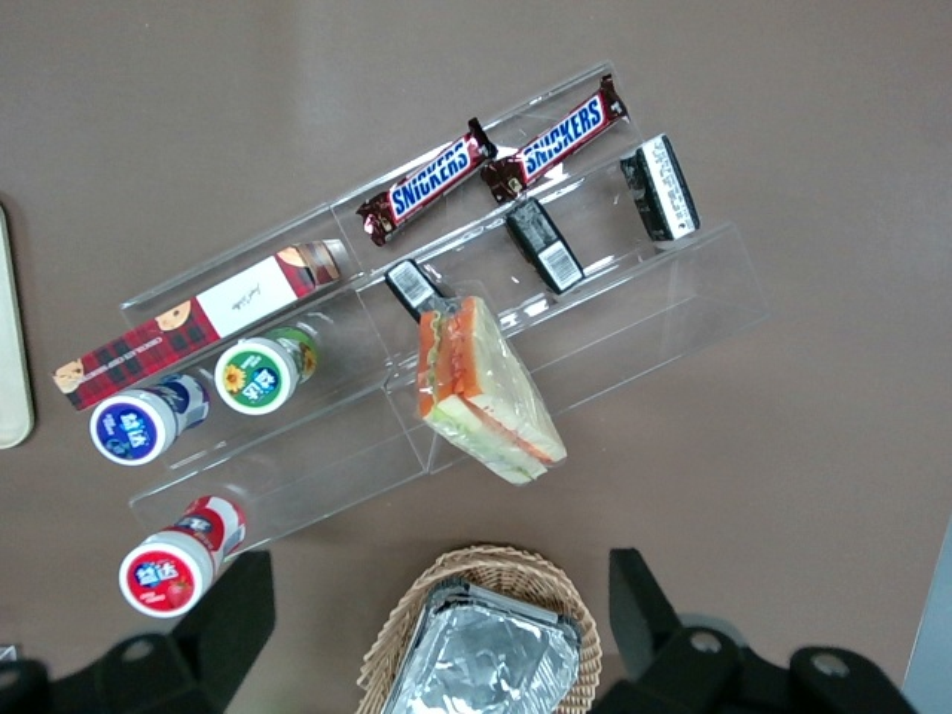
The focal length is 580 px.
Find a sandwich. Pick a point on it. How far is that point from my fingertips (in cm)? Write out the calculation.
Where the fingertips would meet: at (446, 554), depth ≈ 15.5 cm
Sandwich: at (484, 390), depth ≈ 32.6 cm
Ahead = object depth - fingertip depth = 32.6 - 15.5 = 17.1 cm
Right of the fingertips ≈ 1.1 cm
Down from the fingertips ≈ -3.5 cm
Distance = √(ahead² + right² + down²) = √(17.1² + 1.1² + (-3.5)²) = 17.5 cm
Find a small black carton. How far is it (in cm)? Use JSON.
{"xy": [409, 283], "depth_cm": 43.2}
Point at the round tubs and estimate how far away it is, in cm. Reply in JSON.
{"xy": [261, 372], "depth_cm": 41.4}
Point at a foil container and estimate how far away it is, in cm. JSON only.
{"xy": [469, 656], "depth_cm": 58.9}
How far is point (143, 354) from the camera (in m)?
0.473
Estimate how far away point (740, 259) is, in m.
0.567
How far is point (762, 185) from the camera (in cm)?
55.4
